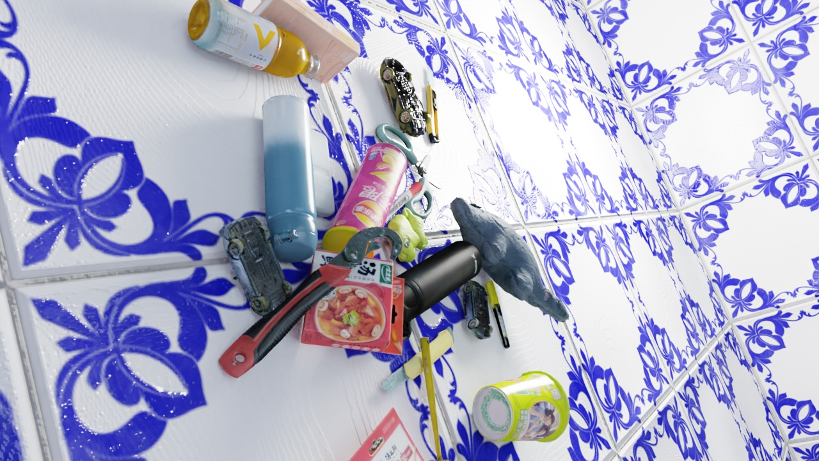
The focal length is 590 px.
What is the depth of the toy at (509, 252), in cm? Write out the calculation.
Opposite edges: (455, 198), (561, 321)
True span across the view ≈ 29.2 cm
Span in pixels = √((561 - 455)² + (321 - 198)²) = 162 px
Distance = focal length × true span / span in pixels = 590 × 29.2 / 162 = 106.3 cm
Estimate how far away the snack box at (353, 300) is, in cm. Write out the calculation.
Opposite edges: (334, 252), (334, 347)
True span across the view ≈ 11.7 cm
Span in pixels = 347 - 252 = 95 px
Distance = focal length × true span / span in pixels = 590 × 11.7 / 95 = 72.7 cm
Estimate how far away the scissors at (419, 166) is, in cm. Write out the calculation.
Opposite edges: (379, 124), (391, 218)
True span across the view ≈ 16.3 cm
Span in pixels = √((391 - 379)² + (218 - 124)²) = 95 px
Distance = focal length × true span / span in pixels = 590 × 16.3 / 95 = 101.2 cm
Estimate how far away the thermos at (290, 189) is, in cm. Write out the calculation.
Opposite edges: (282, 95), (294, 262)
True span across the view ≈ 21.4 cm
Span in pixels = √((294 - 282)² + (262 - 95)²) = 167 px
Distance = focal length × true span / span in pixels = 590 × 21.4 / 167 = 75.6 cm
